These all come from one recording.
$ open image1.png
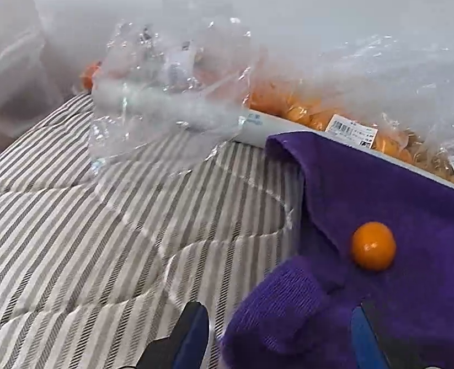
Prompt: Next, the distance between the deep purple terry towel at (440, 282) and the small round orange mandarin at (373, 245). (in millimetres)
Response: 80 mm

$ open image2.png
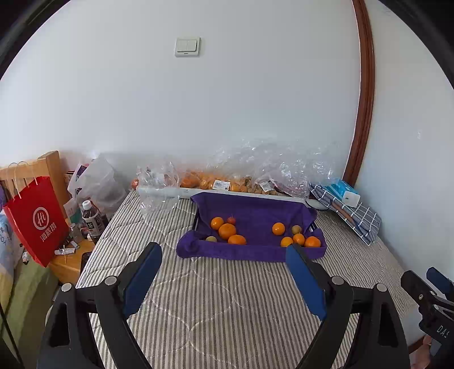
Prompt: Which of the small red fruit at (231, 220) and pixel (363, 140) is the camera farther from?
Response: pixel (363, 140)

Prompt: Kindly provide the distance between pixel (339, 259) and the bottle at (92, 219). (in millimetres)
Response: 712 mm

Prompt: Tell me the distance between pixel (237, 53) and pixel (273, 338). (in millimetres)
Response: 795 mm

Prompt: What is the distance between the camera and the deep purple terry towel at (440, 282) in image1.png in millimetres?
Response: 217 mm

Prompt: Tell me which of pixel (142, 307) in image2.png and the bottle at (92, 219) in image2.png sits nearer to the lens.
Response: pixel (142, 307) in image2.png

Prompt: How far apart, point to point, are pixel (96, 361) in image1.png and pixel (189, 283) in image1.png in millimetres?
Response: 70 mm

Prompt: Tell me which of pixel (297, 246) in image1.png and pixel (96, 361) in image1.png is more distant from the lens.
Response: pixel (297, 246) in image1.png

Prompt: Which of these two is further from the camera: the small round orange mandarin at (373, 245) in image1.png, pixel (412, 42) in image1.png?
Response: pixel (412, 42) in image1.png

